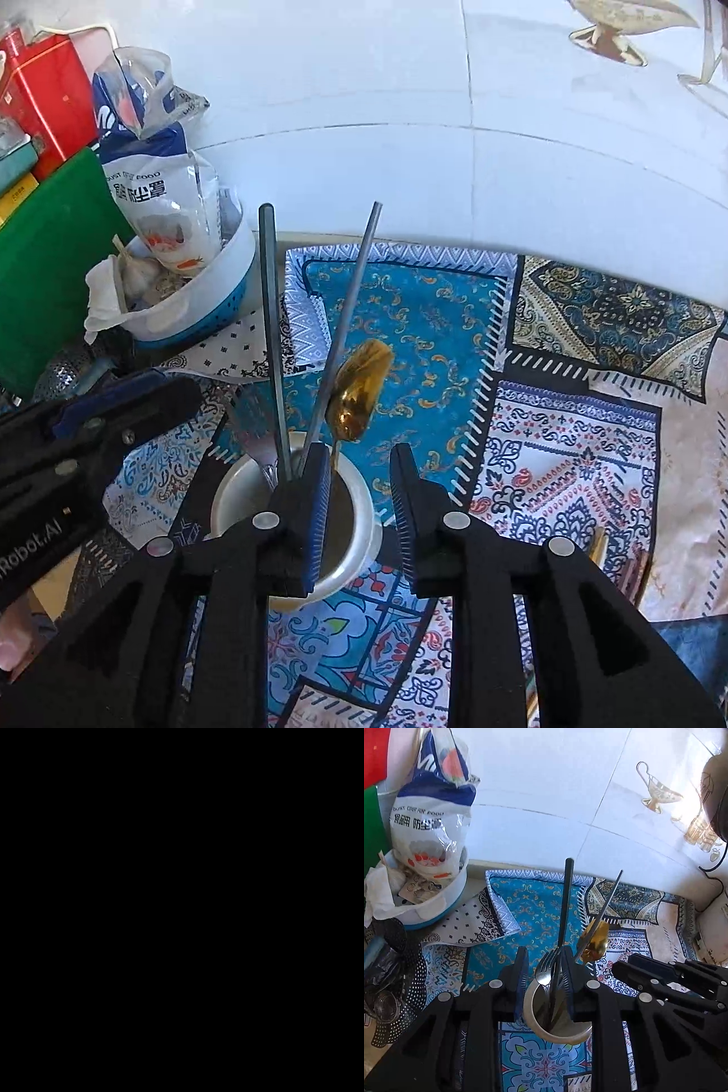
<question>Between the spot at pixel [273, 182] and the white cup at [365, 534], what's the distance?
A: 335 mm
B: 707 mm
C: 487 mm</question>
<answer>A: 335 mm</answer>
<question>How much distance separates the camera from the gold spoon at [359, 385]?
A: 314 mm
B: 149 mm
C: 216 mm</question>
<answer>B: 149 mm</answer>
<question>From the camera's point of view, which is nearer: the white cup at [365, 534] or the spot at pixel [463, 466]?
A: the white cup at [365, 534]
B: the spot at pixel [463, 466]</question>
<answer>A: the white cup at [365, 534]</answer>
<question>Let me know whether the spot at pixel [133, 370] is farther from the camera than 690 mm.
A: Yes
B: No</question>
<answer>B: No</answer>
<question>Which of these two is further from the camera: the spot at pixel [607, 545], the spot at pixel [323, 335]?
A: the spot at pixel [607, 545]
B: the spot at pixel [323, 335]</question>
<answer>B: the spot at pixel [323, 335]</answer>
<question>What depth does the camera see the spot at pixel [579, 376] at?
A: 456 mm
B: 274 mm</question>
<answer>B: 274 mm</answer>
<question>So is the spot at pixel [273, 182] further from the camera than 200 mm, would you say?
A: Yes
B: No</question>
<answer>A: Yes</answer>
